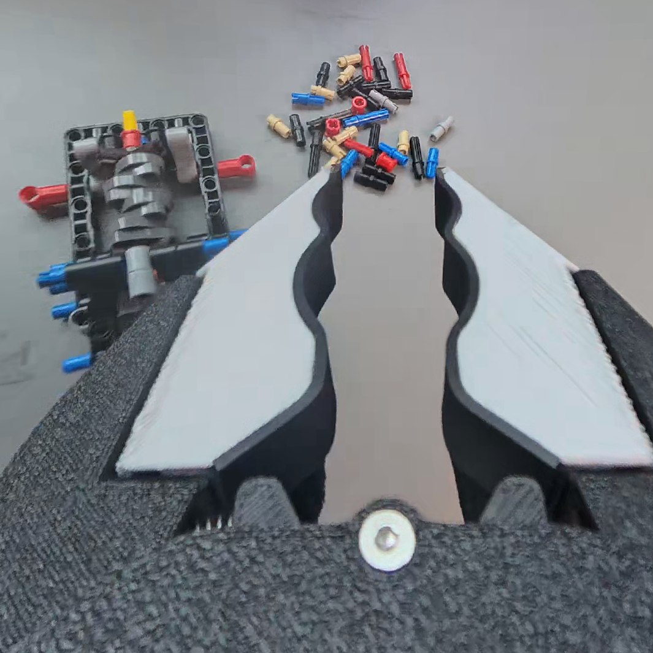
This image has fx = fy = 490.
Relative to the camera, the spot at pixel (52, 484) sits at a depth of 71 millimeters.
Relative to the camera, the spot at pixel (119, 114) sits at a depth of 222 millimeters.
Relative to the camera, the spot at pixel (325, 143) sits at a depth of 219 millimeters.
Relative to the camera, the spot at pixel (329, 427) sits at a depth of 83 millimeters.
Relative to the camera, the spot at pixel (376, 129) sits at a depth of 223 millimeters.
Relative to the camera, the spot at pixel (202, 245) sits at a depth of 168 millimeters.
